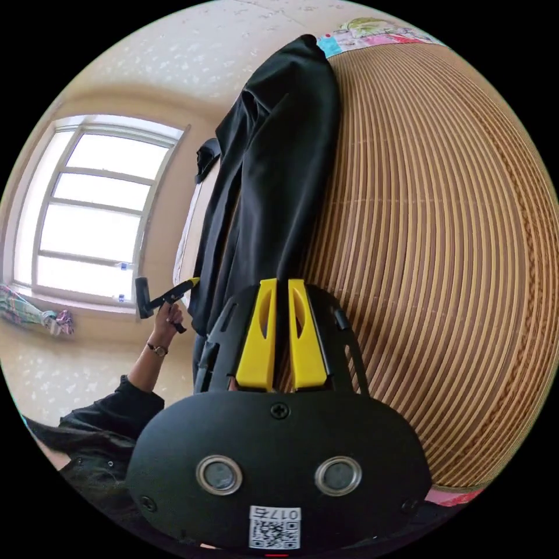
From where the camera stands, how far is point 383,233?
97 mm

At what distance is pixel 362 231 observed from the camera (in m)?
0.107

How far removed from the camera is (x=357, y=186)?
11.0cm

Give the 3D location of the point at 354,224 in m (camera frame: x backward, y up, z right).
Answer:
(-0.111, 0.046, 0.057)

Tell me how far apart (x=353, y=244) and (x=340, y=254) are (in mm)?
12

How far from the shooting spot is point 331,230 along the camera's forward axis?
4.95 inches

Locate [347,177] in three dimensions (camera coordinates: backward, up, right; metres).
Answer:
(-0.117, 0.093, 0.059)

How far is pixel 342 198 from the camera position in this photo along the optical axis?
120mm

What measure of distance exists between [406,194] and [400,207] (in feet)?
0.039

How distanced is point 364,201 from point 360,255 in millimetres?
44

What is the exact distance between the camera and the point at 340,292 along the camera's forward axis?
0.383 feet

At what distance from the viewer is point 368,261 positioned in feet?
0.340

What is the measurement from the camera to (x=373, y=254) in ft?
0.334

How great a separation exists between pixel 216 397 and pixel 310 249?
4.98 inches

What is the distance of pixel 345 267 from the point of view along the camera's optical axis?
11.5cm

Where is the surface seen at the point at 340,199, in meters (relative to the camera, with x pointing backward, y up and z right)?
(-0.121, 0.072, 0.051)

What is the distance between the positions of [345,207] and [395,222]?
0.141 feet
